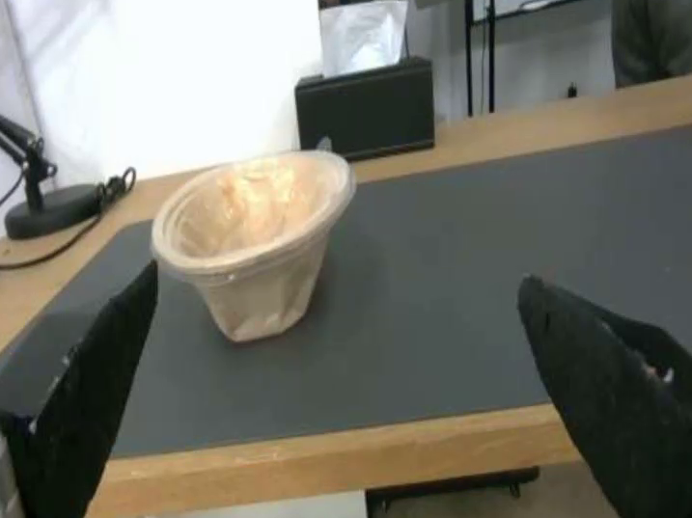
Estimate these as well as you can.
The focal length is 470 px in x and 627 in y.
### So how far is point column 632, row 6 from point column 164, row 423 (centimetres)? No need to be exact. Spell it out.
One hundred twenty-eight centimetres.

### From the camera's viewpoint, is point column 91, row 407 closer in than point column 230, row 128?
Yep.

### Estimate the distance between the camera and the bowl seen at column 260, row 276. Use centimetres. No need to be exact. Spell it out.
Twenty-nine centimetres.

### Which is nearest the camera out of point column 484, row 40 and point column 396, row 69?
Point column 396, row 69.

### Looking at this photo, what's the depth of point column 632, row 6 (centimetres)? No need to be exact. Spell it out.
One hundred seventeen centimetres.

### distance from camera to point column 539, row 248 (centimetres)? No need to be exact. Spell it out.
Forty centimetres.

